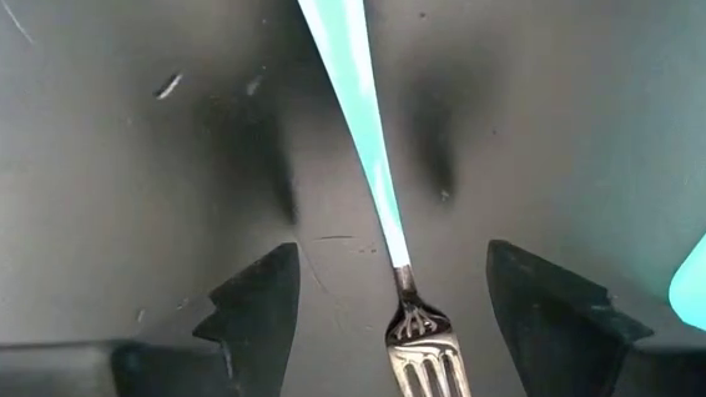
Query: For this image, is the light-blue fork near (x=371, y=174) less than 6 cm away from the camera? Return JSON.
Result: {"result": false}
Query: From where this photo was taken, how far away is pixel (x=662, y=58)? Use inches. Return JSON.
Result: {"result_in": 4.3}
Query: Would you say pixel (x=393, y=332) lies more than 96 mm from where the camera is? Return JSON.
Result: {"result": true}
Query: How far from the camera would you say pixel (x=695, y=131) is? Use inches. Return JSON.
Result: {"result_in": 4.7}
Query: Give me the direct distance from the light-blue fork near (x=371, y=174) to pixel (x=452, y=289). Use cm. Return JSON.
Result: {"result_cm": 5.3}
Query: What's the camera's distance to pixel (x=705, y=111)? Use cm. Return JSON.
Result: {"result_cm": 11.7}
